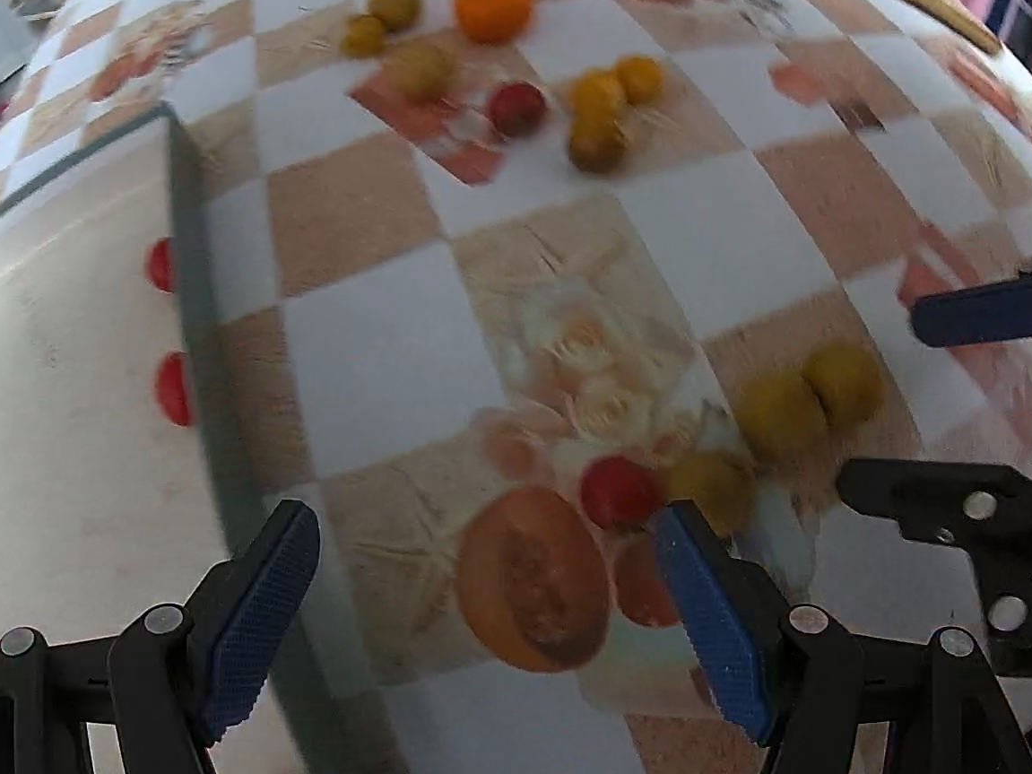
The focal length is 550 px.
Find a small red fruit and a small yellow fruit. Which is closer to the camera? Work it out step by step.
Small red fruit: pixel (619, 491), depth ≈ 13.9 cm
Small yellow fruit: pixel (365, 37), depth ≈ 22.8 cm
Comparison: 13.9 < 22.8
Answer: small red fruit
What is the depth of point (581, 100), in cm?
19.7
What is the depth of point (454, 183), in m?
0.20
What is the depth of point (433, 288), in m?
0.18
